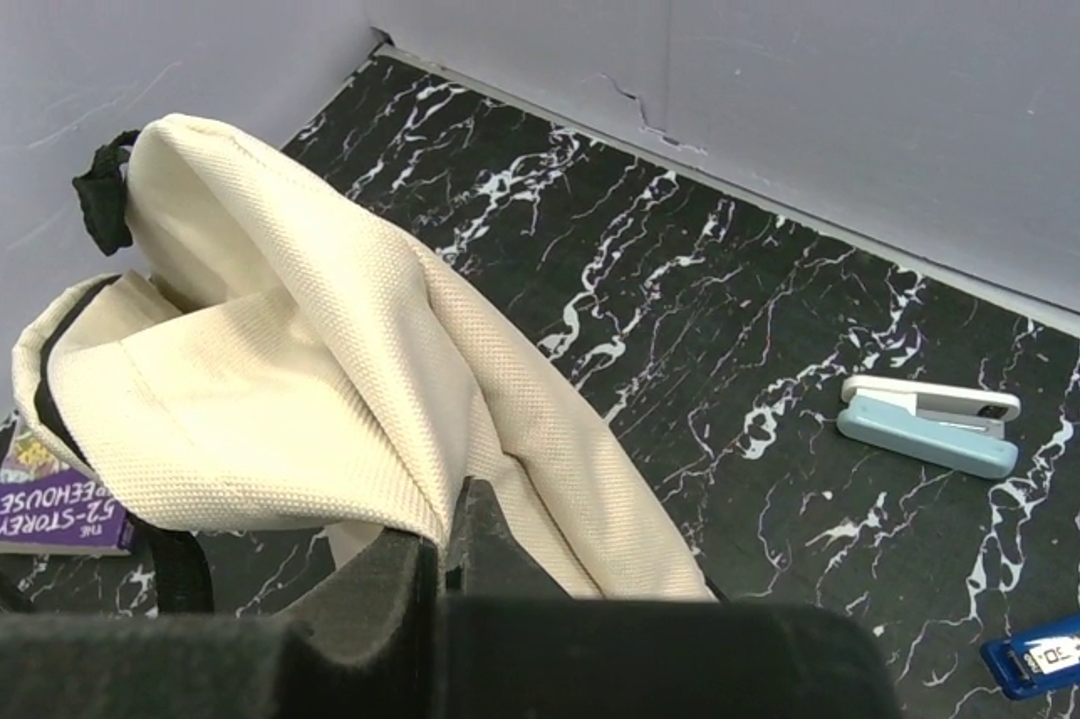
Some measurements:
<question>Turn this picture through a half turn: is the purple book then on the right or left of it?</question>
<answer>right</answer>
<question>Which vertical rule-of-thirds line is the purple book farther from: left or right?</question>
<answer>right</answer>
